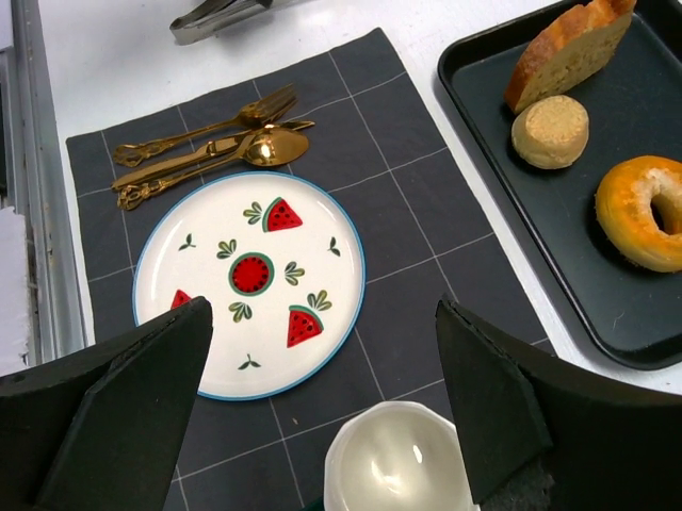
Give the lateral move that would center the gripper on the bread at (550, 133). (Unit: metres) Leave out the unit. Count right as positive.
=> 0.184
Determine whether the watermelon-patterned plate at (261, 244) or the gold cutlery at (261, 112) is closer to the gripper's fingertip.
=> watermelon-patterned plate
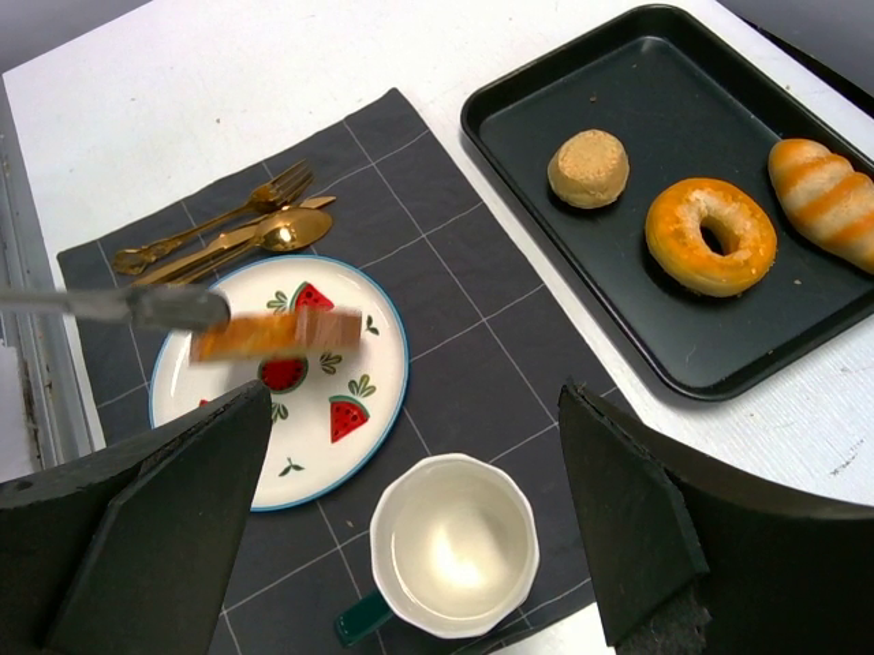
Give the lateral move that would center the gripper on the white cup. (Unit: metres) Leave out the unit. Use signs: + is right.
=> 0.015
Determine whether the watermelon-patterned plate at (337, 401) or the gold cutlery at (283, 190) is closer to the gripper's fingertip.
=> watermelon-patterned plate
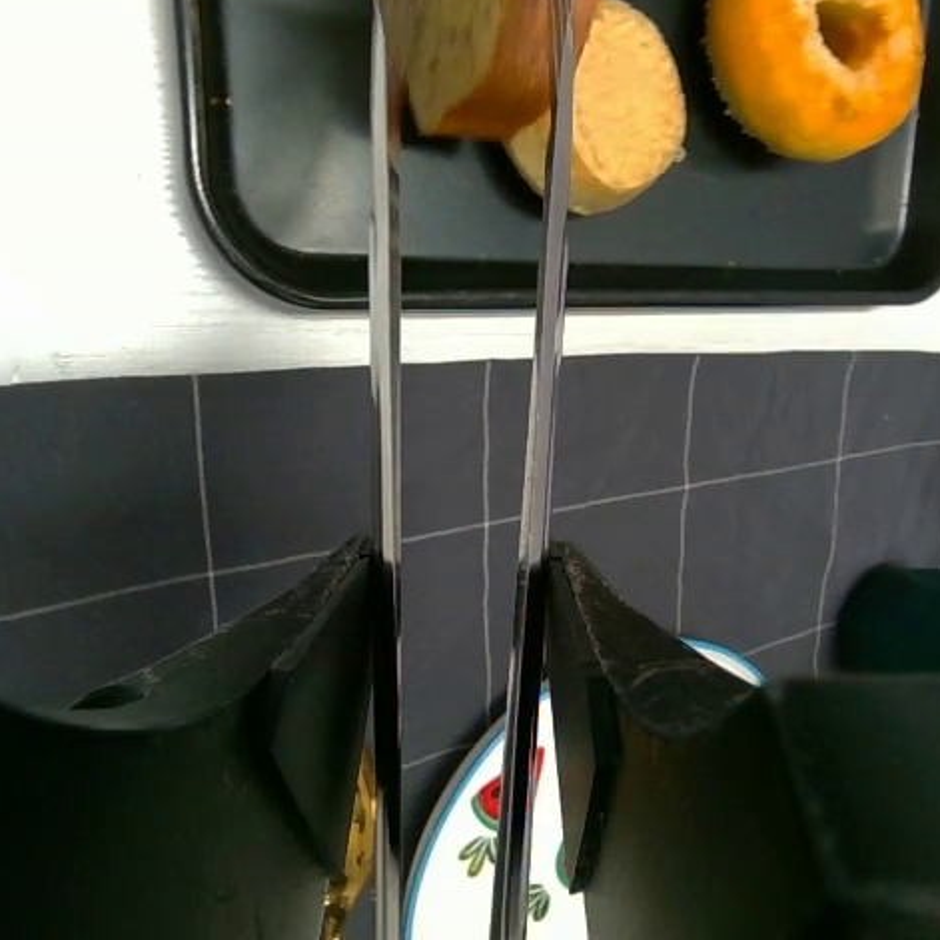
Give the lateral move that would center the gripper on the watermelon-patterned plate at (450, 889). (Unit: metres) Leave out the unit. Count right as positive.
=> -0.010
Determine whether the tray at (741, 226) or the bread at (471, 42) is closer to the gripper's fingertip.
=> bread
